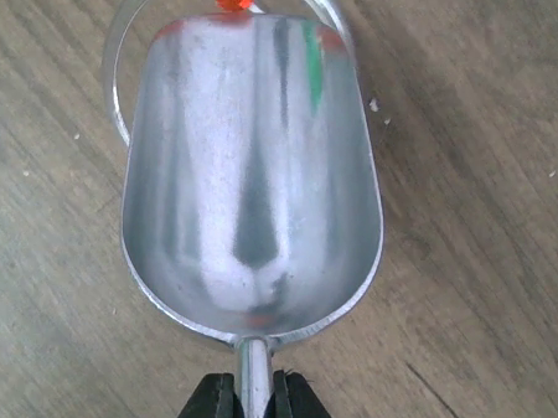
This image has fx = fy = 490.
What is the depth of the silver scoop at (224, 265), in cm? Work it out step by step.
Physical size ~ 5.4 cm
Endpoints: (128, 262), (374, 272)
Size in pixels = sqrt((374 - 128)**2 + (272 - 262)**2) = 246 px
Distance = focal length * physical size / size in pixels = 490 * 5.4 / 246 = 10.8 cm
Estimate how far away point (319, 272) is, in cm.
10.8
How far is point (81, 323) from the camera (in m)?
0.22
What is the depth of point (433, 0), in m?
0.21
